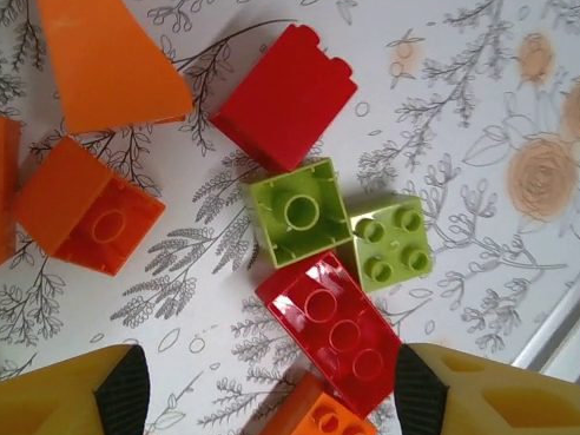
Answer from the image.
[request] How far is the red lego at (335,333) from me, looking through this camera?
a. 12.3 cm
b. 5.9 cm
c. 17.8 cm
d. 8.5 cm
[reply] c. 17.8 cm
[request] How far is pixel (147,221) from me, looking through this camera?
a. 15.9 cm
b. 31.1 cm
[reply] a. 15.9 cm
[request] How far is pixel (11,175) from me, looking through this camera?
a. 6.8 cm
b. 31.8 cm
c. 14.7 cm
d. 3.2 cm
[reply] c. 14.7 cm
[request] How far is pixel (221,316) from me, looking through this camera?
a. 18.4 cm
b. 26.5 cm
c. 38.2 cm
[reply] a. 18.4 cm
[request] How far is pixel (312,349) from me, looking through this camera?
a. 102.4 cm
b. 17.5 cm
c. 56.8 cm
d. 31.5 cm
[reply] b. 17.5 cm
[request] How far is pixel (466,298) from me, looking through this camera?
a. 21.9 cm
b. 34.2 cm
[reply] a. 21.9 cm
